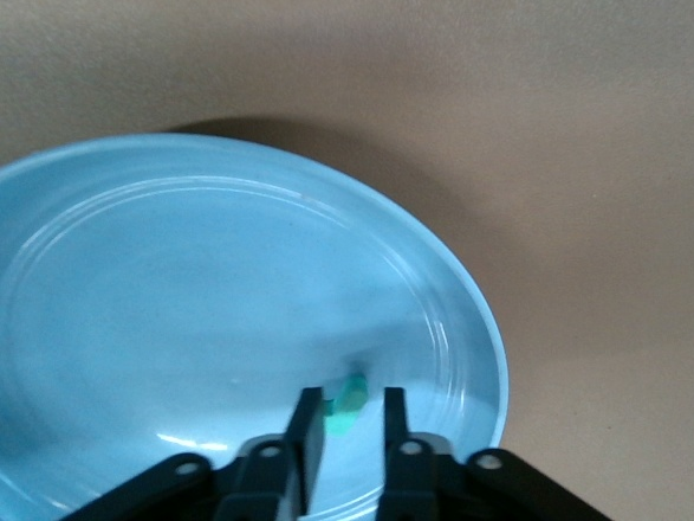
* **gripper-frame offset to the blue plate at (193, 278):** left: 0.053 metres / up: 0.051 metres / back: 0.007 metres
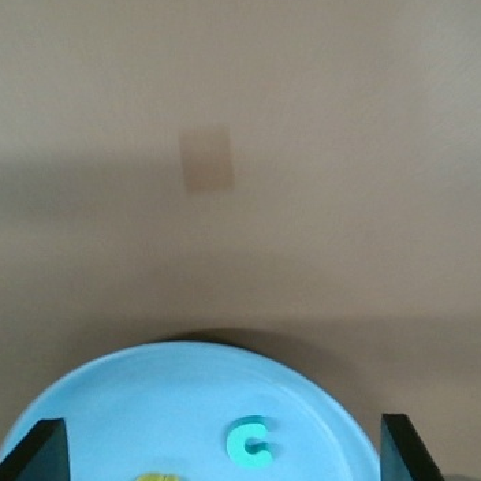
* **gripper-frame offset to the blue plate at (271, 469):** right: 0.015 metres / down: 0.071 metres / forward: 0.101 metres
